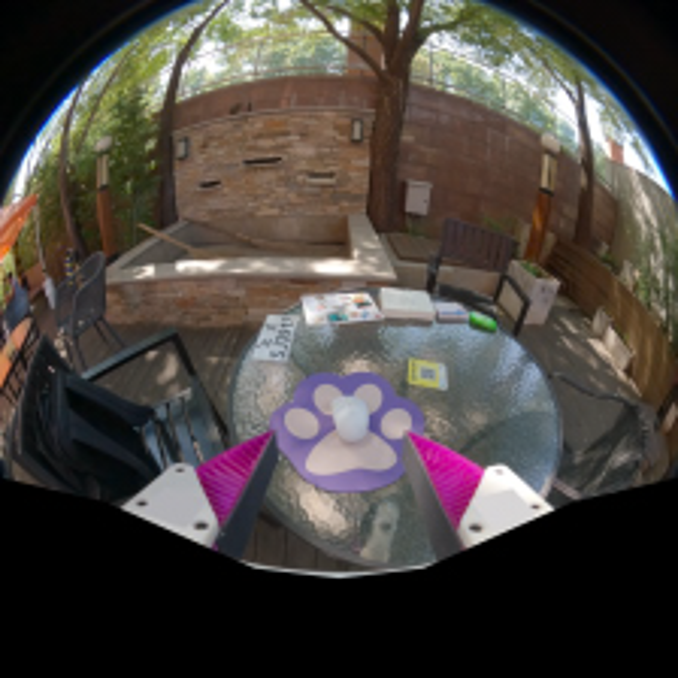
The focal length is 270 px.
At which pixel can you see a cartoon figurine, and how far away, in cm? I don't see the cartoon figurine anywhere in the frame.
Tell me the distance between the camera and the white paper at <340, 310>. The white paper at <340, 310> sits about 74.1 cm away.
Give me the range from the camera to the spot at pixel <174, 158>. Looks like 232.7 cm.
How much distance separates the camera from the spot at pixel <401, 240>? It's about 282.7 cm away.
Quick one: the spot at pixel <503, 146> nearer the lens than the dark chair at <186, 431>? no
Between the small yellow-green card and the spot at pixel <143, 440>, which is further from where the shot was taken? the spot at pixel <143, 440>
